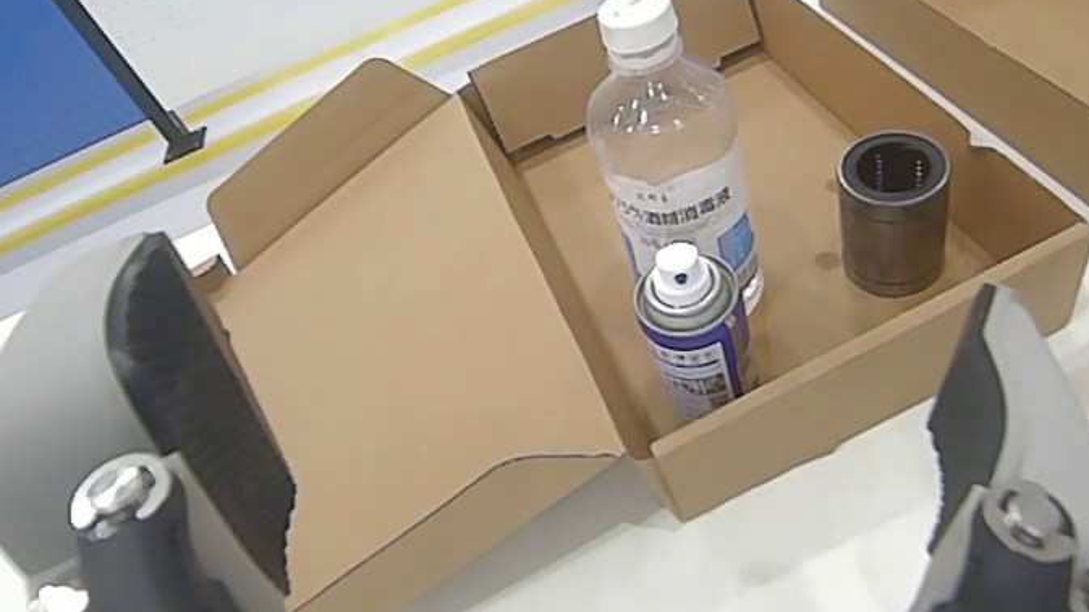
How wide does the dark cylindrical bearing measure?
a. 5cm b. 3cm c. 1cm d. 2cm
a
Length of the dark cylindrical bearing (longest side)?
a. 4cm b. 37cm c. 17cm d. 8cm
d
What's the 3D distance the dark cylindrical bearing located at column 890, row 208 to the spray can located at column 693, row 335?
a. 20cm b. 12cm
b
